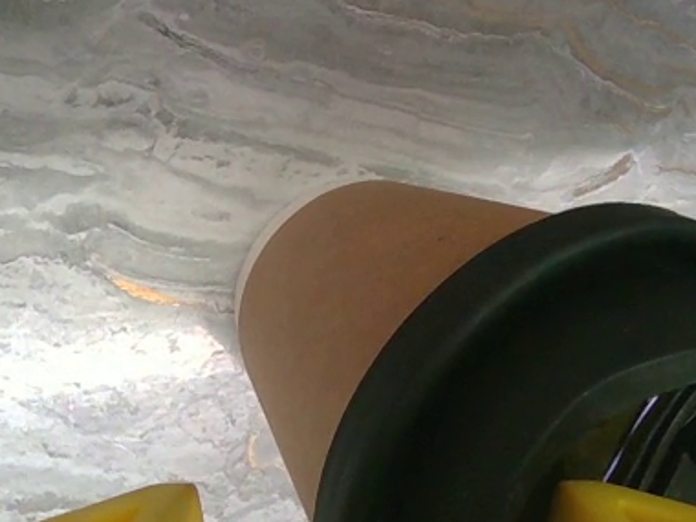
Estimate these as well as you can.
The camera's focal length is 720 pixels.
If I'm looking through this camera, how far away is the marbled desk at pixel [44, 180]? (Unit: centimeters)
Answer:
14.9 cm
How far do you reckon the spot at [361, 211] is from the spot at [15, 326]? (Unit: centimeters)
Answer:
7.9 cm
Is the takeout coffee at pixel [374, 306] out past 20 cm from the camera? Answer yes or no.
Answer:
no
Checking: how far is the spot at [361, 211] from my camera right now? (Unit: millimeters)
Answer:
145 mm
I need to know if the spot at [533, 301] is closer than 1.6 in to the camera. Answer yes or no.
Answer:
no
